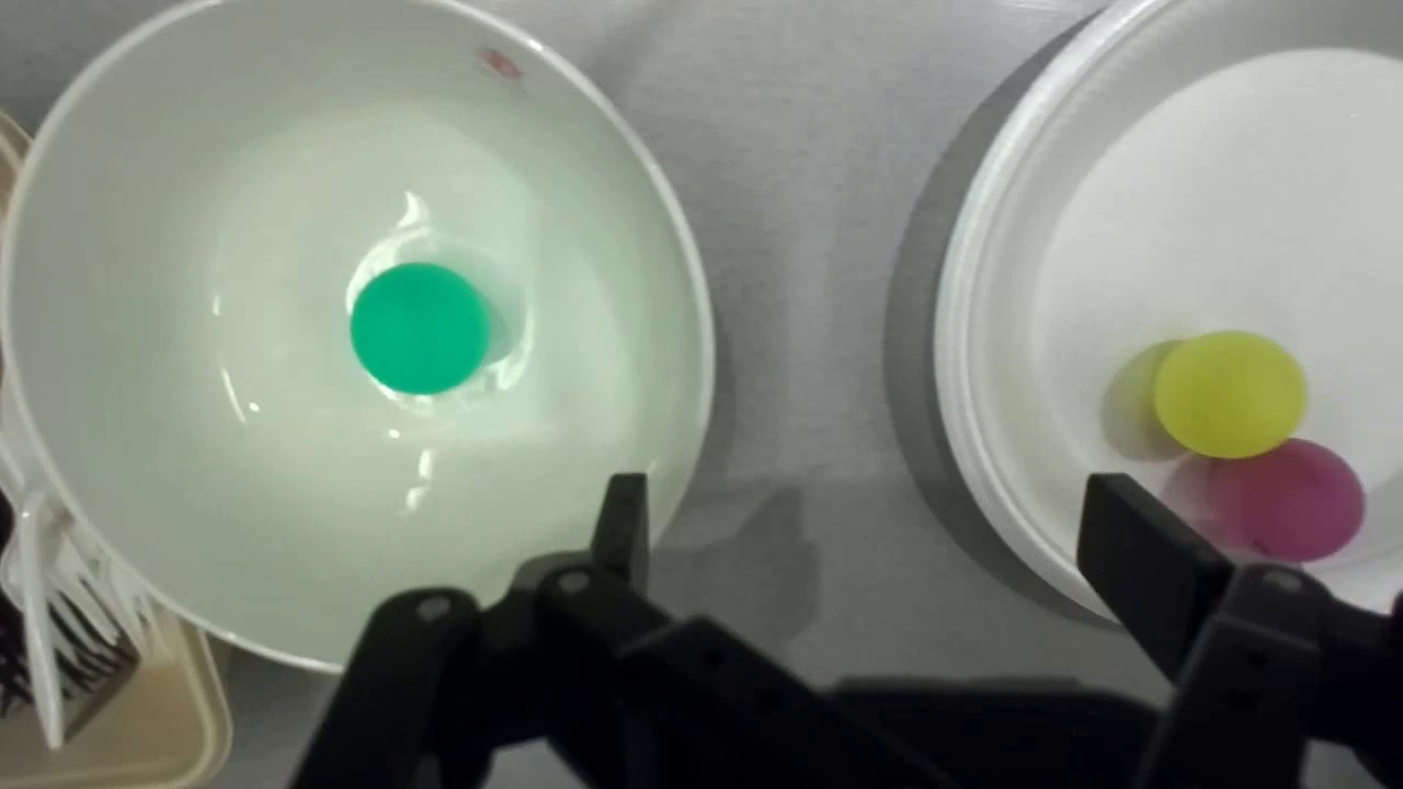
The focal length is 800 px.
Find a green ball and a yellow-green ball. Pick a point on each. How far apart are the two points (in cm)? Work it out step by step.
Green ball: at (421, 324), depth ~ 25.1 cm
Yellow-green ball: at (1230, 379), depth ~ 24.7 cm
Offset in the image plane ~ 25.0 cm
Depth offset = 25.1 - 24.7 = 0.4 cm
Total distance = sqrt(offset in the image plane**2 + depth offset**2) = sqrt(25.0**2 + 0.4**2) = 25.0 cm
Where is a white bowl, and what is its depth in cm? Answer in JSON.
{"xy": [299, 144], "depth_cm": 23.7}
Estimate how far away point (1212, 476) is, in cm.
27.2
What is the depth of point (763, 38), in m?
0.251
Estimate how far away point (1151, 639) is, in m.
0.134
